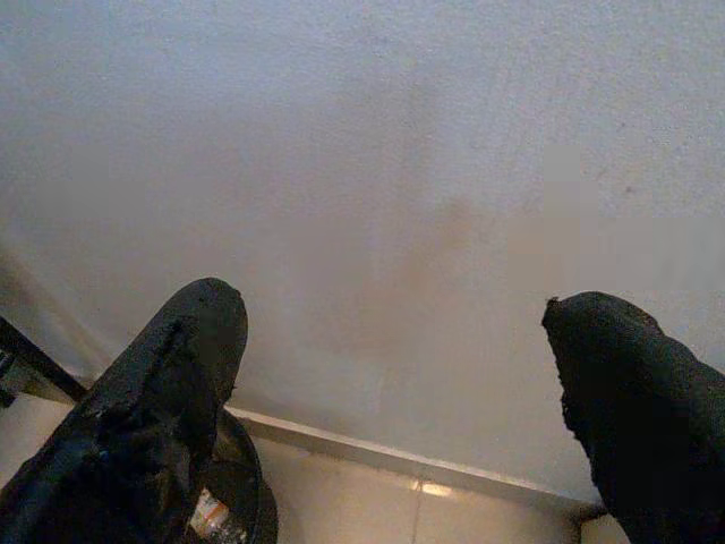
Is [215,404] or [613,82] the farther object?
[613,82]

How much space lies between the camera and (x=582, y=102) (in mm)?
216

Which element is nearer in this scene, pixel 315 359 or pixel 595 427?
pixel 595 427

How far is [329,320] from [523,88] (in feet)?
0.863

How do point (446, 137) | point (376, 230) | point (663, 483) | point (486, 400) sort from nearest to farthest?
point (663, 483) < point (446, 137) < point (376, 230) < point (486, 400)

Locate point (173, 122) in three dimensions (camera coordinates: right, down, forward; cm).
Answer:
(-11.7, -8.8, 28.2)

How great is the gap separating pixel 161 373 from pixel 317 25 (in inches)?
7.80

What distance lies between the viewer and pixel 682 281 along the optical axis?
28.7 cm

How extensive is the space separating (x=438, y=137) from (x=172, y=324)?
0.202 metres

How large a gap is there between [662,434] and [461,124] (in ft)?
0.651

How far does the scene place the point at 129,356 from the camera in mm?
70

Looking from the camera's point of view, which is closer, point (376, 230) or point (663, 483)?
point (663, 483)

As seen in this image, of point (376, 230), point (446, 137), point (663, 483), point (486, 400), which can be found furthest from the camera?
point (486, 400)

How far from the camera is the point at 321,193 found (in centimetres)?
29.9

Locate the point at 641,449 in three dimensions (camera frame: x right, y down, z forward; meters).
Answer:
(0.042, 0.028, 0.070)

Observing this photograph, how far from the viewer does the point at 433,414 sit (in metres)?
0.541

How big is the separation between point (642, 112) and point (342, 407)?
49.3 cm

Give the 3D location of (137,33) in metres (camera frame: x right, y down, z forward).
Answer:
(-0.118, -0.122, 0.239)

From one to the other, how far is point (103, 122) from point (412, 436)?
0.535 m

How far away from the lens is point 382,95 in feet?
0.774

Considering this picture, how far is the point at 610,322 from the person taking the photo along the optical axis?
0.274 feet

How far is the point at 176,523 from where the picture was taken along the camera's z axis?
65mm

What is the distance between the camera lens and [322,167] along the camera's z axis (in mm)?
282
